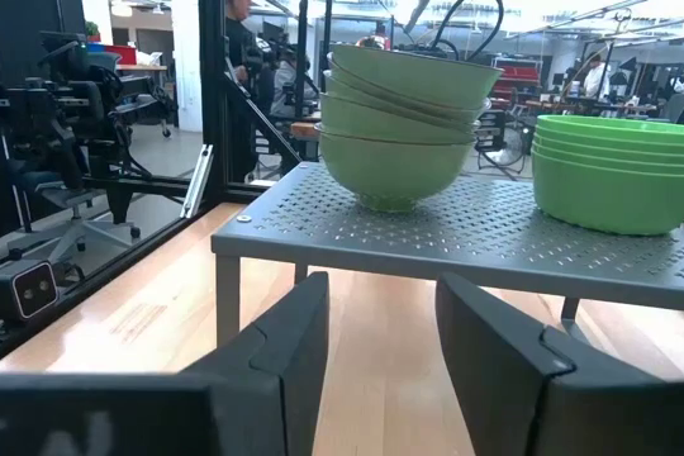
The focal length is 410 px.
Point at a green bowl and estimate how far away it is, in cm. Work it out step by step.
Pixel: (616, 202)
Edge pixels: (617, 232), (624, 171)
Apparent span = √((624 − 617)² + (232 − 171)²) = 61 px
Actual span ≈ 4.3 cm
Depth = focal length × actual span ÷ apparent span = 410 × 4.3 ÷ 61 = 28.9 cm
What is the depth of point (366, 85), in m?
0.269
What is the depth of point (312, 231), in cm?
25.8
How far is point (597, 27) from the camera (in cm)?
304.0
